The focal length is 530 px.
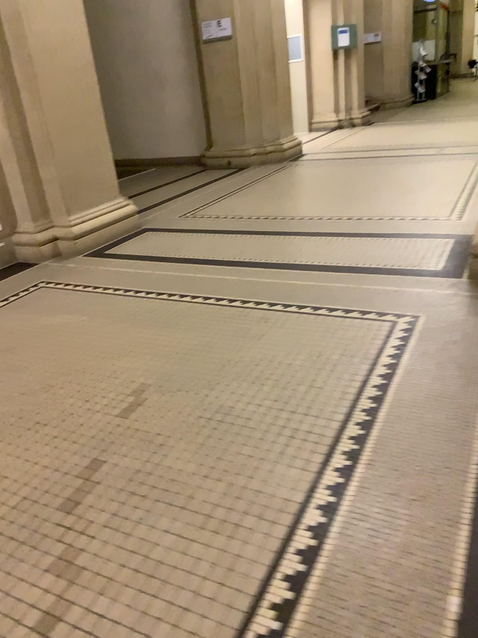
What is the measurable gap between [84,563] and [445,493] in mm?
967

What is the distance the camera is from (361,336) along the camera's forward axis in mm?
2318

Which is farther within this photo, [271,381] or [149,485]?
[271,381]

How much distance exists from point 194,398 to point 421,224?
8.21 feet

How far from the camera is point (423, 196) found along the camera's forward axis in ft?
14.8

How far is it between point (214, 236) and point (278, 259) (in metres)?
0.84

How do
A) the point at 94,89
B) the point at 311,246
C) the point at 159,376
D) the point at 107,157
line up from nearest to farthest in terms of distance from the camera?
the point at 159,376 → the point at 311,246 → the point at 94,89 → the point at 107,157

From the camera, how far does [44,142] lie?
3.84 meters

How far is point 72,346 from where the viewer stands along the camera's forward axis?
2.54m

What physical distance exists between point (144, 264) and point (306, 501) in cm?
249

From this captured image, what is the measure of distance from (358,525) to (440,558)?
8.0 inches

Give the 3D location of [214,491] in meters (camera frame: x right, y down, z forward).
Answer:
(-0.07, 0.52, 1.53)

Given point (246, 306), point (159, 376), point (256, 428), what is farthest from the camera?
point (246, 306)

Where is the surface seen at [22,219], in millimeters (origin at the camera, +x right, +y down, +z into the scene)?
(-1599, -687, 3926)

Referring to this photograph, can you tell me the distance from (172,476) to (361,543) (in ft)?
1.95

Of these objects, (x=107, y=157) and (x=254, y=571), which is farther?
(x=107, y=157)

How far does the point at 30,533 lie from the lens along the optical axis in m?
1.47

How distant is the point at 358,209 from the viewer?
4324 mm

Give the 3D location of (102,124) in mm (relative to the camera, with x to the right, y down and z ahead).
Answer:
(-1090, -1503, 4246)

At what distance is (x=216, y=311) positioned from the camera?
276 cm

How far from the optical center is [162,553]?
135cm

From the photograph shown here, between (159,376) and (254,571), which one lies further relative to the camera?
(159,376)

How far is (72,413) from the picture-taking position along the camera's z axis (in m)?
2.00
